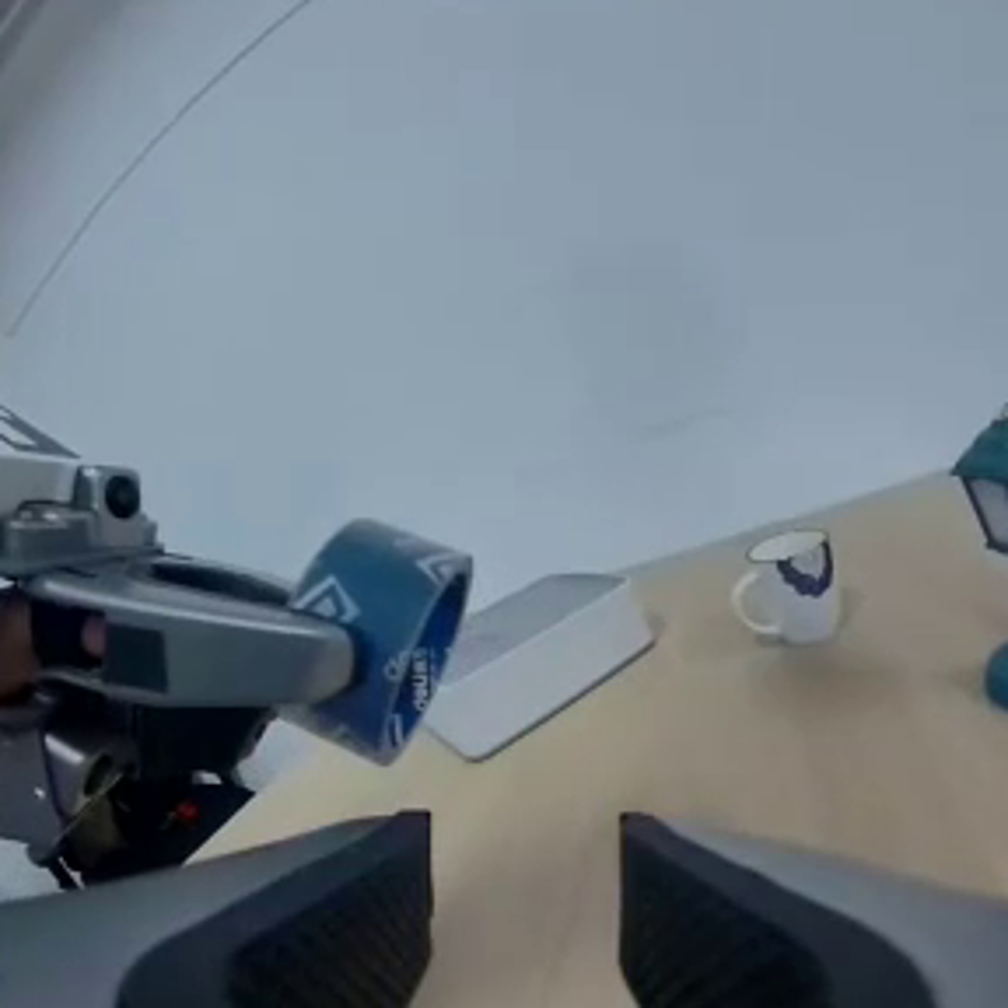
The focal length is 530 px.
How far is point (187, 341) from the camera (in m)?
1.11
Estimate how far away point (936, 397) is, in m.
0.71
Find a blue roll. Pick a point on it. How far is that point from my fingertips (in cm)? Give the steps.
Where the fingertips would meet: at (484, 812), depth ≈ 10.7 cm
Blue roll: at (379, 635), depth ≈ 16.5 cm
Forward = object depth - fingertip depth = 16.5 - 10.7 = 5.8 cm
Right of the fingertips ≈ -3.7 cm
Down from the fingertips ≈ -3.0 cm
Total distance = √(forward² + right² + down²) = √(5.8² + (-3.7)² + (-3.0)²) = 7.5 cm
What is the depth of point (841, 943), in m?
0.06
